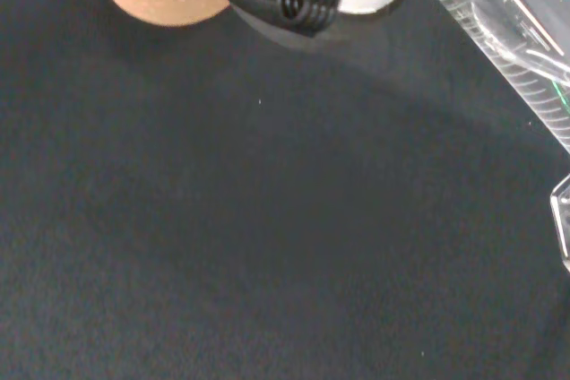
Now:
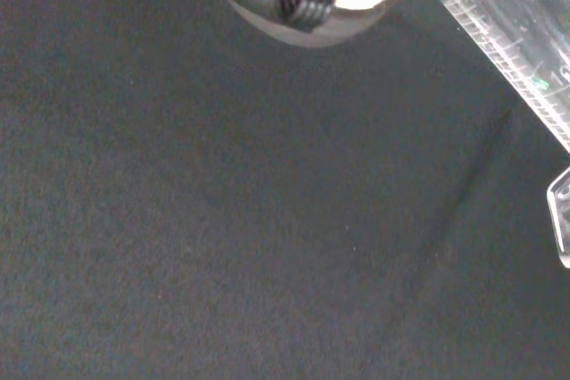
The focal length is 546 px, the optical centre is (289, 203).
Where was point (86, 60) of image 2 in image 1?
[138, 175]
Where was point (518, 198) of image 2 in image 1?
out of view
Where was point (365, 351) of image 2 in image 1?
out of view
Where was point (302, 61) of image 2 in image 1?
[355, 165]
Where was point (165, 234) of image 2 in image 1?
[206, 359]
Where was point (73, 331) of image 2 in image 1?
out of view
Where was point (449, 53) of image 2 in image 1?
[523, 149]
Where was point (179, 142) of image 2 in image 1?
[225, 254]
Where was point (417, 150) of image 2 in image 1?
[500, 258]
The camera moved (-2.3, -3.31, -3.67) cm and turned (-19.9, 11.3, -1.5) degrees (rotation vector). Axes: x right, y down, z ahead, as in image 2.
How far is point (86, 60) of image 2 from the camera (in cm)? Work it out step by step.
Match in image 1: (138, 175)
Lens distortion: small
Without the rotation = (138, 175) rotated by (19.9, -11.3, 1.5) degrees = (-4, -45)
Disparity in y = -45 − 60 = -105 px
Pixels from centre = -45 − 203 = -248 px
Depth = (focal length × move down − pixels from centre × move ahead) / disparity = (546 × (-3.31) − (-248) × (-3.67)) / (-105) = (-1807.26 − 910.16) / (-105) = -2717.42 / (-105) = 25.9 cm
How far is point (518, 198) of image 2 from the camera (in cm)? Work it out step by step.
Match in image 1: out of view, so can't triangulate
Depth ≈ 30.4 cm
